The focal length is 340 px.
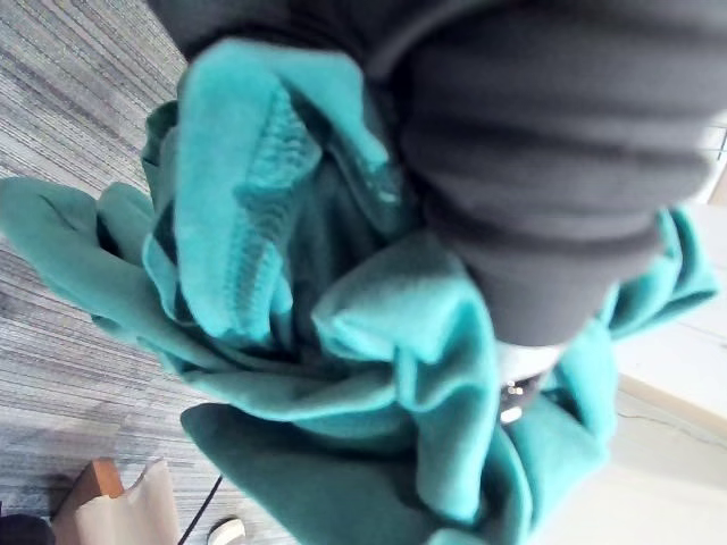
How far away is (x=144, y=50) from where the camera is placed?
1.693ft

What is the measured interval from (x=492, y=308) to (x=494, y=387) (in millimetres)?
16

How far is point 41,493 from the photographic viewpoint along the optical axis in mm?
649

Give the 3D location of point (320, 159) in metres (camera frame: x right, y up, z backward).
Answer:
(-0.011, 0.025, -0.069)

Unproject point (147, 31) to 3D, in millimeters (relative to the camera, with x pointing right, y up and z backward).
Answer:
(-335, 371, -509)

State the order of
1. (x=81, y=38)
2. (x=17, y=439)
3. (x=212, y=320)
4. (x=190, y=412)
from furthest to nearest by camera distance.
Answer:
(x=17, y=439) > (x=81, y=38) > (x=190, y=412) > (x=212, y=320)

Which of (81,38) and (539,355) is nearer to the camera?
(539,355)

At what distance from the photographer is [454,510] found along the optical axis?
0.074m

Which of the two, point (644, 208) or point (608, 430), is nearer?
point (644, 208)

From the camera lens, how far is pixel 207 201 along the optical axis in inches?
2.76

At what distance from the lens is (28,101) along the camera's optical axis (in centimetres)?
44.9

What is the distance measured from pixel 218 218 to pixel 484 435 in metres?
0.070

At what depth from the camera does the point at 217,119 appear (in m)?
0.063

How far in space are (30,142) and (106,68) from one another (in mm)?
146

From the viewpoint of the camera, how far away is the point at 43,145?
0.476 metres

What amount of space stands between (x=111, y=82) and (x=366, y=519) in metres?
0.666

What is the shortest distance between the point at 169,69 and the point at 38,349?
19.80 inches

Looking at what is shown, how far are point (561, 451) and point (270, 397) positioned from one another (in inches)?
2.70

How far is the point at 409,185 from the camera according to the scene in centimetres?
6.5

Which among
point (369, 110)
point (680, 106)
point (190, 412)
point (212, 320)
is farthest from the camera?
point (190, 412)

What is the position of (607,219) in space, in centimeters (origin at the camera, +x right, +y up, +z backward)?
(3.2, 0.9, -4.8)

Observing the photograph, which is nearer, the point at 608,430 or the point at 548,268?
the point at 548,268

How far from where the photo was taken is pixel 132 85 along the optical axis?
520mm
